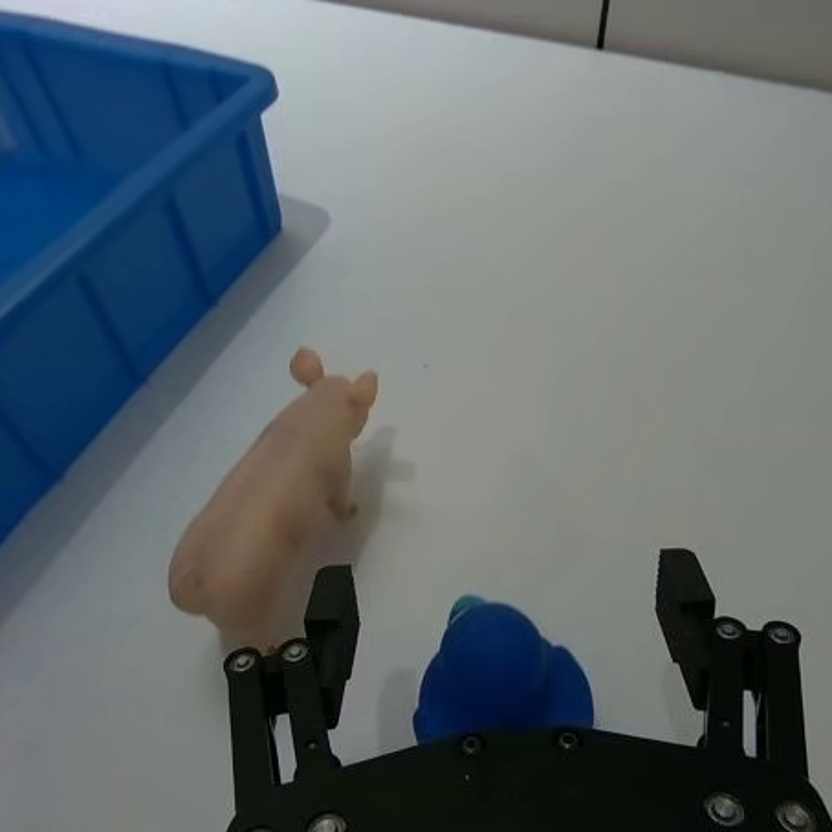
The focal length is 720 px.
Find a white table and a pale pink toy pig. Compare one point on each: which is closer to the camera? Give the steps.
White table: at (728, 323), depth: about 30.8 cm
Pale pink toy pig: at (272, 506), depth: about 19.1 cm
Depths: 19.1 < 30.8
Answer: pale pink toy pig
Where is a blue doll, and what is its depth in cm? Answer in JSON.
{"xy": [504, 675], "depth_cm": 16.4}
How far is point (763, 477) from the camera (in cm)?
25.9
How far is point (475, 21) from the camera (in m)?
0.479
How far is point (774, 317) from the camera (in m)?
0.311
